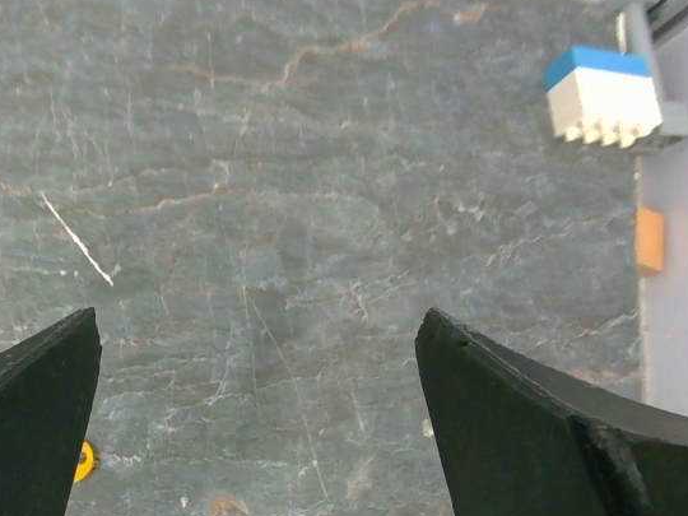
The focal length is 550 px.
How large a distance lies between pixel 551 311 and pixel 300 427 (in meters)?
0.187

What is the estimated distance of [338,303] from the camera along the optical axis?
33.6cm

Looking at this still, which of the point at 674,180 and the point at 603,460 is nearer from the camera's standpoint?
the point at 603,460

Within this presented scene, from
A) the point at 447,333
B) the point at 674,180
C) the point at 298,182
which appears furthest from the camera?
the point at 674,180

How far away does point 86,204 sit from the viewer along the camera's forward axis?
30.1 cm

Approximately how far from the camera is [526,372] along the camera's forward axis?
0.104m

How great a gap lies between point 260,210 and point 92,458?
0.168m

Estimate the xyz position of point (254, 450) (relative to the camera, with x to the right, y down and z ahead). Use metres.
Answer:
(-0.049, 0.104, 0.293)

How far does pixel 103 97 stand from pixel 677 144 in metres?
0.445

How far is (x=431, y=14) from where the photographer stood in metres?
0.433

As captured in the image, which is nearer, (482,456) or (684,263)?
(482,456)

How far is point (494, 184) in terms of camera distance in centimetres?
40.3

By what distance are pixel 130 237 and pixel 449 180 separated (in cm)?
21.5

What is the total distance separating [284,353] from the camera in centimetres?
31.5

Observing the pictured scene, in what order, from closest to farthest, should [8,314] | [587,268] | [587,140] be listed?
1. [8,314]
2. [587,268]
3. [587,140]

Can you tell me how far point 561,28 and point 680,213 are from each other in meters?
0.173

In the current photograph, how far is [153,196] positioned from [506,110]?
0.267 metres

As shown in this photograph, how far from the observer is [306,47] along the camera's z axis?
1.268 feet

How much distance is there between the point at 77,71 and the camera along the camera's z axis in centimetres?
32.4

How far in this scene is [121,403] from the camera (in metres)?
0.277

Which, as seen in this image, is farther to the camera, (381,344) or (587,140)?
(587,140)

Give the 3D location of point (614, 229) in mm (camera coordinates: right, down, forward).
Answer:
(191, -20, 424)

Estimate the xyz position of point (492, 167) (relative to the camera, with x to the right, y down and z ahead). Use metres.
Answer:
(0.102, -0.064, 0.406)
